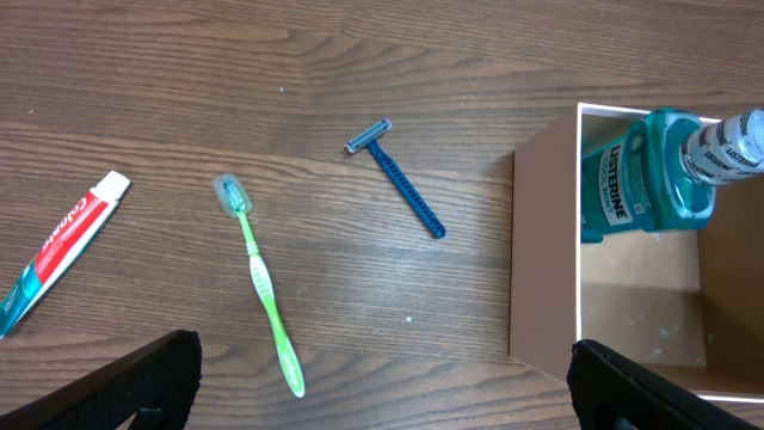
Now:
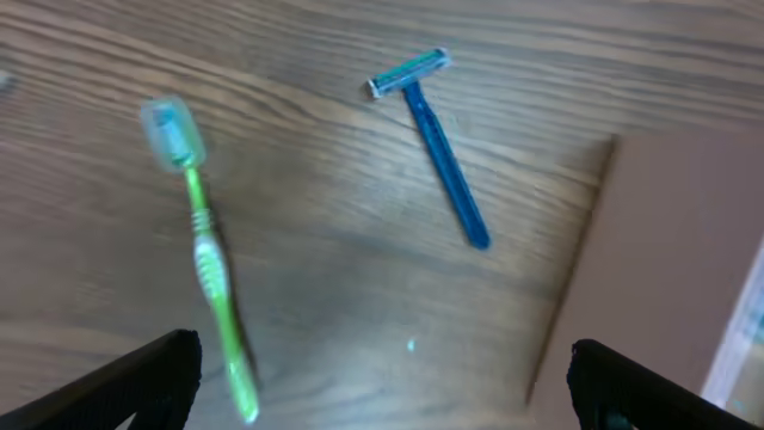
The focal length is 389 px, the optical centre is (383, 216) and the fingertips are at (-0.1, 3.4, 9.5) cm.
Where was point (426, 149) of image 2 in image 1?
[390, 181]
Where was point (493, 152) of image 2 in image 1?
[435, 175]
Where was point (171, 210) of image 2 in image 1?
[231, 246]
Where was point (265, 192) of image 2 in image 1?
[290, 224]
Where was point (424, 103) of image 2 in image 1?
[382, 152]
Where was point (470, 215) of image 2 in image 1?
[429, 218]
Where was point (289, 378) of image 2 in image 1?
[325, 359]
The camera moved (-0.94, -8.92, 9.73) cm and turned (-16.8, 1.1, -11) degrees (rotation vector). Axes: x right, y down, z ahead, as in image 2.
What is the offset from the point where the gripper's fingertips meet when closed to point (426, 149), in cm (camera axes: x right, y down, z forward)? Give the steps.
In image 1: (390, 181)
Lens distortion: small
Without the rotation = (390, 181) rotated by (16.8, -1.1, 11) degrees = (401, 62)
Parallax in y = 62 - 149 = -87 px
Pixels from centre = 62 - 216 = -154 px
Depth = (focal length * move down - pixels from centre * move ahead) / parallax = (389 * (-8.92) - (-154) * 9.73) / (-87) = (-3469.88 - (-1498.42)) / (-87) = -1971.46 / (-87) = 22.7 cm
Right of the camera = (x - centre x) * depth / focal length = (426 - 383) * 22.7 / 389 = 2.5 cm
Down from the camera = (y - centre y) * depth / focal length = (149 - 216) * 22.7 / 389 = -3.9 cm
From the fingertips = (right, down, depth) - fingertips = (2.5, -3.9, 22.7) - (-0.1, 3.4, 9.5) = (2.6, -7.3, 13.2) cm
Between the fingers? no
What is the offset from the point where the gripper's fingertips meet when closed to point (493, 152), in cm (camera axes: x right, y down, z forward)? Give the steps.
In image 1: (435, 175)
Lens distortion: small
Without the rotation = (435, 175) rotated by (16.8, -1.1, 11) degrees = (450, 65)
Parallax in y = 65 - 152 = -87 px
Pixels from centre = 65 - 216 = -151 px
Depth = (focal length * move down - pixels from centre * move ahead) / parallax = (389 * (-8.92) - (-151) * 9.73) / (-87) = (-3469.88 - (-1469.23)) / (-87) = -2000.65 / (-87) = 23.0 cm
Right of the camera = (x - centre x) * depth / focal length = (493 - 383) * 23.0 / 389 = 6.5 cm
Down from the camera = (y - centre y) * depth / focal length = (152 - 216) * 23.0 / 389 = -3.8 cm
From the fingertips = (right, down, depth) - fingertips = (6.5, -3.8, 23.0) - (-0.1, 3.4, 9.5) = (6.6, -7.2, 13.5) cm
Between the fingers? no
